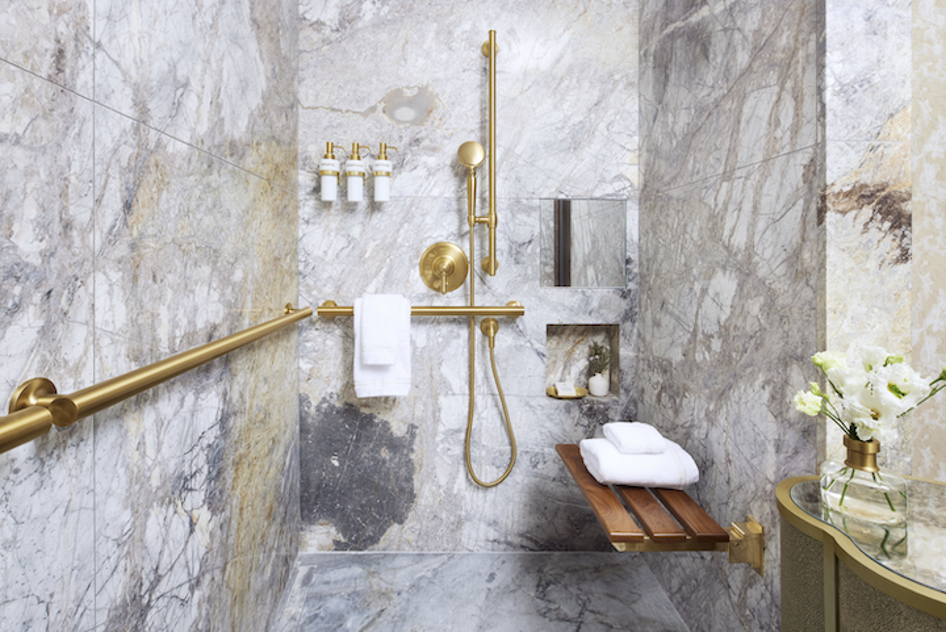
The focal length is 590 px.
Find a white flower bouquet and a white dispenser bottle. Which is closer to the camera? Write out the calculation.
White flower bouquet: at (867, 392), depth ≈ 106.7 cm
White dispenser bottle: at (382, 174), depth ≈ 200.9 cm
Comparison: 106.7 < 200.9
Closer: white flower bouquet
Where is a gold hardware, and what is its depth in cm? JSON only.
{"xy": [493, 149], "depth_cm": 203.4}
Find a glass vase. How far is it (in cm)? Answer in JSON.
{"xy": [863, 486], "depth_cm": 111.3}
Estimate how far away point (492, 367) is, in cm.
215.4
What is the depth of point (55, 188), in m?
0.952
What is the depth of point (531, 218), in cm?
214.7
